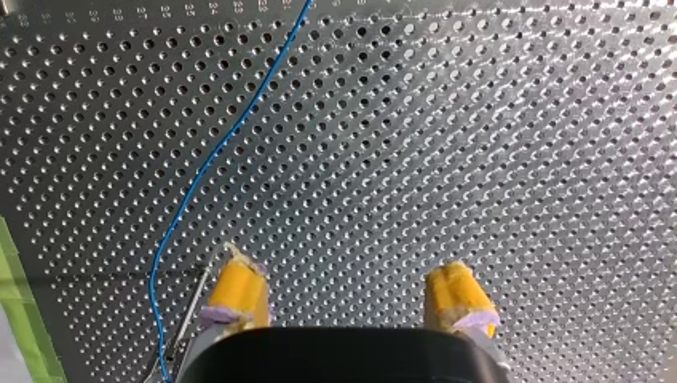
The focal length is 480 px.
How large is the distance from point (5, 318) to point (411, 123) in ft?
1.687

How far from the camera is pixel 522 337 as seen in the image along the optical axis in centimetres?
57.5

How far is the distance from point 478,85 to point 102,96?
331mm

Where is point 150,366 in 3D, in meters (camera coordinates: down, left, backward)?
(0.136, 0.160, -0.407)

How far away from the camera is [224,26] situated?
39.8cm

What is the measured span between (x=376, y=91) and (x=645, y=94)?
239 mm

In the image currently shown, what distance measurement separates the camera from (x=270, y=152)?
0.454m

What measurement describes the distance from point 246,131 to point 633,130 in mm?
355

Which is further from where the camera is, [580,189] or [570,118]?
[580,189]

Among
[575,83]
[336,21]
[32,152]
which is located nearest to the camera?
[336,21]

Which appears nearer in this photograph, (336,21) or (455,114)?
(336,21)

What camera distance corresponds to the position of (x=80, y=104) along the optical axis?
43.2cm

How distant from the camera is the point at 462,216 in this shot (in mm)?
489

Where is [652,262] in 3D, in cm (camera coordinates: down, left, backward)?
(6.2, -33.4, -51.7)

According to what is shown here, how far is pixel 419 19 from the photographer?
1.298 ft

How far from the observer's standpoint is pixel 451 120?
1.446ft

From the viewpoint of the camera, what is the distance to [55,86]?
42.5cm

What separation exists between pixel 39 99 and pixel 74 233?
143 millimetres

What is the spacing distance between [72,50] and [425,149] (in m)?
0.320

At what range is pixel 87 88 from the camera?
16.72 inches

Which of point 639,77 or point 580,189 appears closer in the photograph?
point 639,77

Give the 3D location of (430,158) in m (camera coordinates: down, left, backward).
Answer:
(-0.044, -0.086, -0.461)

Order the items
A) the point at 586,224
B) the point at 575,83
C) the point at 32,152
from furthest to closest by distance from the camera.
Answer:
the point at 586,224, the point at 32,152, the point at 575,83
